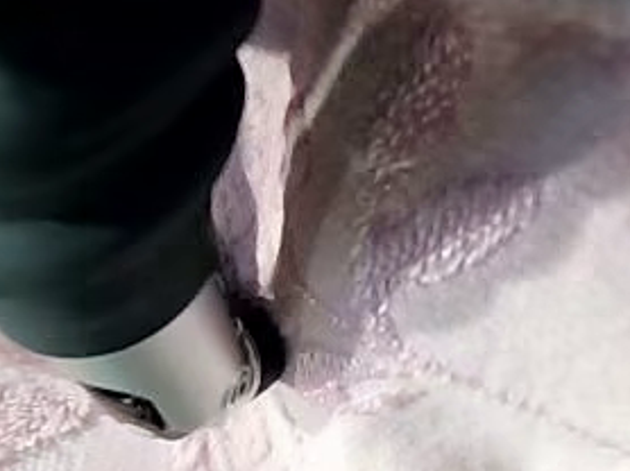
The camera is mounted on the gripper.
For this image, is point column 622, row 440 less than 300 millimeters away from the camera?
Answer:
yes
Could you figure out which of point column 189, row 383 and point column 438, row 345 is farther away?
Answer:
point column 438, row 345
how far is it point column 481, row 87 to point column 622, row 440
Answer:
approx. 75 millimeters
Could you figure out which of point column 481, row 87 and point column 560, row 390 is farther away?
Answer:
point column 560, row 390
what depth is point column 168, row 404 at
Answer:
approx. 94 millimeters
